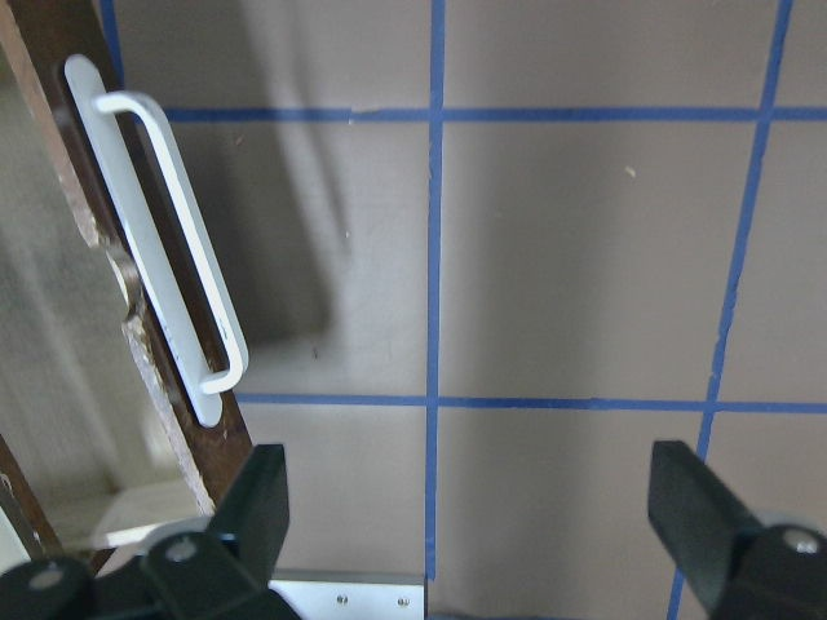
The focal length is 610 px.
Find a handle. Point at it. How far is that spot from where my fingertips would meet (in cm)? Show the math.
Where the fingertips would meet: pixel (467, 454), depth ≈ 15.9 cm
Handle: pixel (98, 106), depth ≈ 30.0 cm
Forward = object depth - fingertip depth = 30.0 - 15.9 = 14.1 cm
Right of the fingertips ≈ -17.3 cm
Down from the fingertips ≈ -13.9 cm
Distance = sqrt(forward^2 + right^2 + down^2) = sqrt(14.1^2 + (-17.3)^2 + (-13.9)^2) = 26.3 cm
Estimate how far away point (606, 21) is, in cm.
41.9
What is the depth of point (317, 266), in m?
0.491
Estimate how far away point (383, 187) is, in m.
0.467
